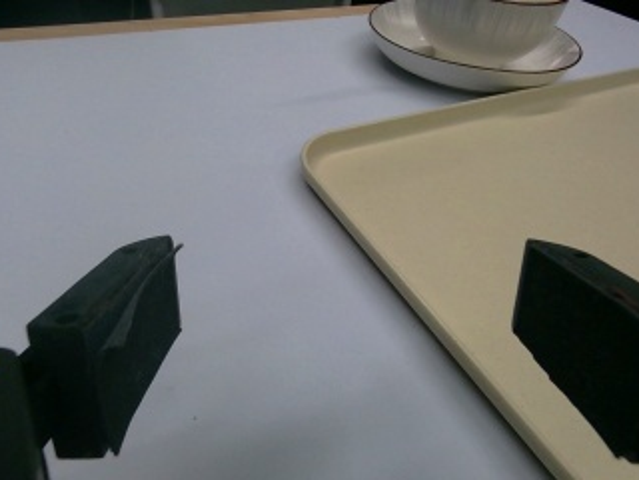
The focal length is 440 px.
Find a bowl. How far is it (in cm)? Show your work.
Position in the image: (484, 33)
Opposite edges: (422, 33), (554, 33)
Apparent span = 554 - 422 = 132 px
Actual span ~ 9.9 cm
Distance from the camera = focal length * actual span / apparent span = 440 * 9.9 / 132 = 33.0 cm
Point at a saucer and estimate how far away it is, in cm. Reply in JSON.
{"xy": [468, 77], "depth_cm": 32.3}
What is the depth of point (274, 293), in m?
0.192
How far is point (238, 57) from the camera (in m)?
0.373
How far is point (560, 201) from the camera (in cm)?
25.4
